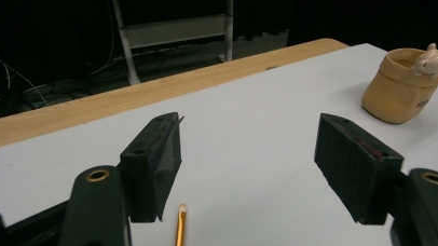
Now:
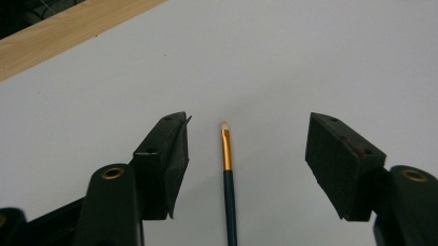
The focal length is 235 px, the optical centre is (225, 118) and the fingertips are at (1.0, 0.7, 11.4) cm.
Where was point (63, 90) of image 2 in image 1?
[36, 165]
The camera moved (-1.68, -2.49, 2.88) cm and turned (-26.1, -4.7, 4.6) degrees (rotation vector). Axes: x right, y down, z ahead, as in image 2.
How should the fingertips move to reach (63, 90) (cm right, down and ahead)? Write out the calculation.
Same point in image 1: (36, 165)
Lens distortion: small, but the shift is too small to rely on once the turn is undone
Depth ≈ 24.5 cm
Right of the camera ≈ -17.1 cm
Down from the camera ≈ -3.0 cm
From the fingertips = (right, down, depth) - fingertips = (-17.1, -3.0, 24.5) - (1.0, 0.7, 11.4) = (-18.1, -3.7, 13.1) cm
Would the fingertips close on that exact spot? no
